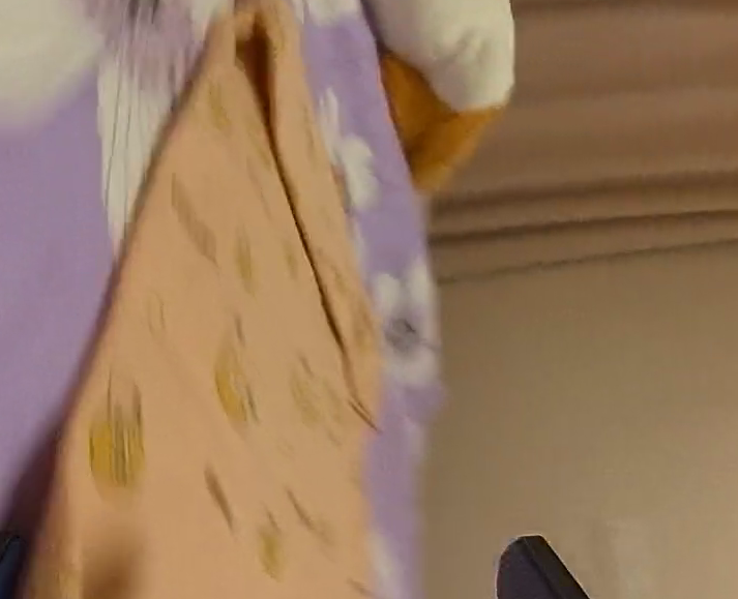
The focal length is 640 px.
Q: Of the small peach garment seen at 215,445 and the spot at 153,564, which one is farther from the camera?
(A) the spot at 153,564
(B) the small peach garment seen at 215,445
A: B
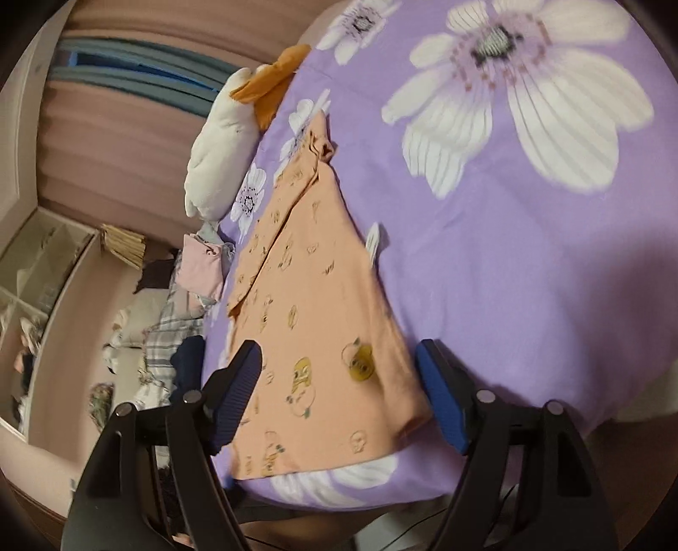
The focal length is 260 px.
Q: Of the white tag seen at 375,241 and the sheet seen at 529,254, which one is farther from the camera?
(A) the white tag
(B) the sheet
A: A
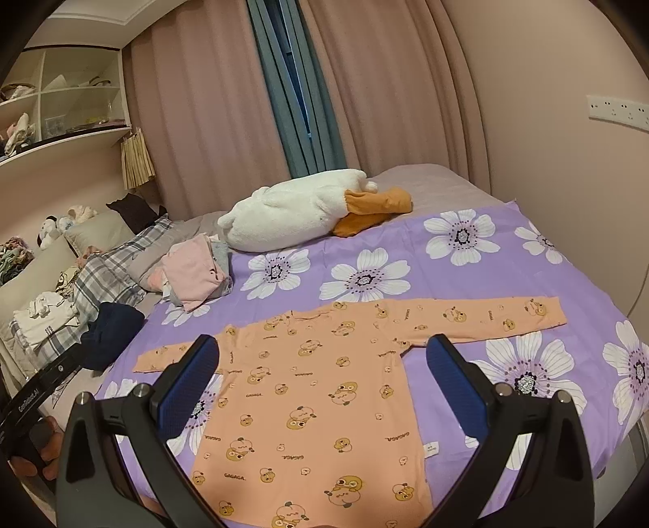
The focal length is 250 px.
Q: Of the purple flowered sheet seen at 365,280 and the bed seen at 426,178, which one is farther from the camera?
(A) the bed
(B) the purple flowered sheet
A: A
